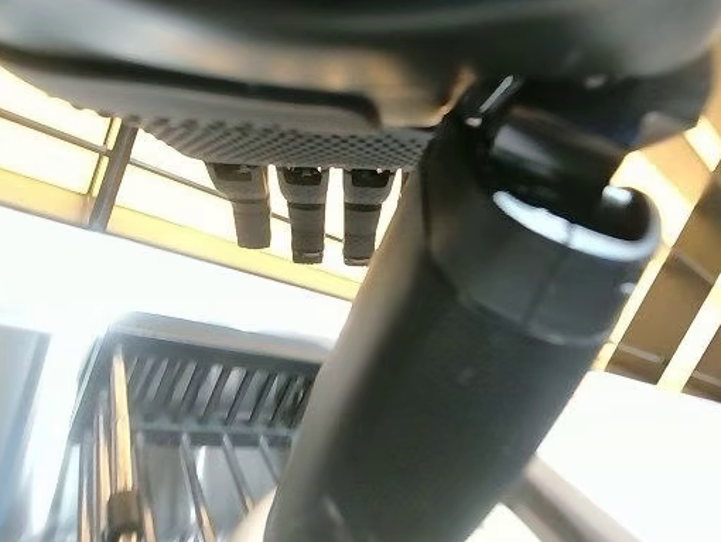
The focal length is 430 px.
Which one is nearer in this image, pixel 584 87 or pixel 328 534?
pixel 584 87

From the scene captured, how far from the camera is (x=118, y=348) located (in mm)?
274

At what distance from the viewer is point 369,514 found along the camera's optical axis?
0.228ft

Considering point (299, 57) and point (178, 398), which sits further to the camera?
point (178, 398)

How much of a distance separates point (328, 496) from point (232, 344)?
254 mm

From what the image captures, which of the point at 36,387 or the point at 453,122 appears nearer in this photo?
the point at 453,122

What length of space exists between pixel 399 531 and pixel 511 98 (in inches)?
2.63

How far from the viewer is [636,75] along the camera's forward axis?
5.0cm

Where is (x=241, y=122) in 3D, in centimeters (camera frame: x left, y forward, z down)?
(1.8, 6.4, -2.1)

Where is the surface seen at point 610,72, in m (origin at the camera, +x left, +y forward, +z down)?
(-0.027, 0.049, -0.022)

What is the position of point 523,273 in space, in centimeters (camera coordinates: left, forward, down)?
(-1.9, 4.9, 0.1)

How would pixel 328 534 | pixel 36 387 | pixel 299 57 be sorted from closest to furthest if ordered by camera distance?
pixel 299 57 → pixel 328 534 → pixel 36 387

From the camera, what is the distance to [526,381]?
55 mm

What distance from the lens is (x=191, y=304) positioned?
1.014 ft

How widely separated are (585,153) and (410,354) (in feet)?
0.10

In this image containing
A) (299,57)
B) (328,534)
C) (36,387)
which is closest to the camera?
(299,57)

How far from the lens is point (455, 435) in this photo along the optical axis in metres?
0.06

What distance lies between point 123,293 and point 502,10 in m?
0.29

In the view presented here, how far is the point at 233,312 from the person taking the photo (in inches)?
12.95

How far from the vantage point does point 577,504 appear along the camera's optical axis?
26.2 centimetres

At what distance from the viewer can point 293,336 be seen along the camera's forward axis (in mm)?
347

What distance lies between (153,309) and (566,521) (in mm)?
299

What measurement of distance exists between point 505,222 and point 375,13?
2.6cm
